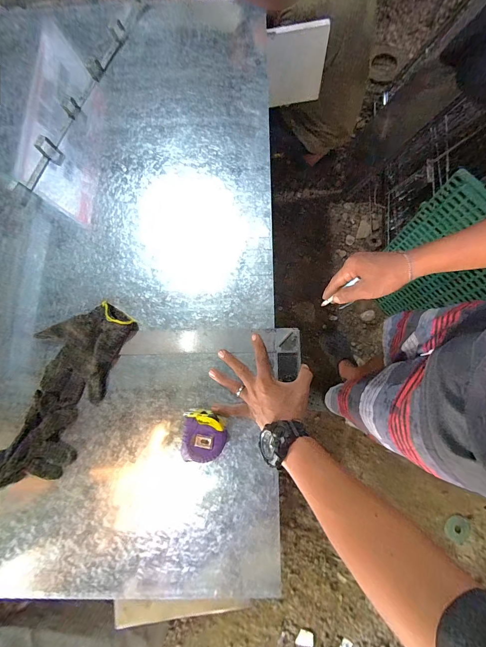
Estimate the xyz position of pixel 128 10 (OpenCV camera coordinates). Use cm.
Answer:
(-26.1, -72.2, 63.5)

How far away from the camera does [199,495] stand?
1.642 feet

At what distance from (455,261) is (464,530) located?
1.328 meters

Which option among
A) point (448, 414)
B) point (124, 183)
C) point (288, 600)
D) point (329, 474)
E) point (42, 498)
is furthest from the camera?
point (288, 600)

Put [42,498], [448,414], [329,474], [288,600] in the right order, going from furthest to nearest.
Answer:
[288,600] → [42,498] → [448,414] → [329,474]

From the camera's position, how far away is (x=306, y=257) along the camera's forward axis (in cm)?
133.8

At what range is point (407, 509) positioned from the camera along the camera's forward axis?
3.778 ft

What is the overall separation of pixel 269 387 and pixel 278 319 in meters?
0.842

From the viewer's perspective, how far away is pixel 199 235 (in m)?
0.564

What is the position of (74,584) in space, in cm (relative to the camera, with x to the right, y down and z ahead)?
(-26.2, 40.9, 49.4)

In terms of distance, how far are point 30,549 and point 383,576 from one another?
0.540 metres

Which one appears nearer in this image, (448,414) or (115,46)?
(448,414)

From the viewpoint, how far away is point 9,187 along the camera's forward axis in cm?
61.3

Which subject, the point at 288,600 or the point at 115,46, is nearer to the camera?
the point at 115,46

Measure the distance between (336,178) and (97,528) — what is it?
5.035 ft

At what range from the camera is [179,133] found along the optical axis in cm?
59.6

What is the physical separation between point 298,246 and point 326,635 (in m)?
1.550

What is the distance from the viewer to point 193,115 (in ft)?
1.960

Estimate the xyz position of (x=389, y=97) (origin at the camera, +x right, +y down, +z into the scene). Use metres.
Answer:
(0.720, -1.115, 1.301)

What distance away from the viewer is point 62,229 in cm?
58.7

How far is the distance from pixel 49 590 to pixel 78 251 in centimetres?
56.7

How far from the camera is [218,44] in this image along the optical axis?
61.3cm

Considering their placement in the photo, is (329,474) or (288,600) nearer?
(329,474)
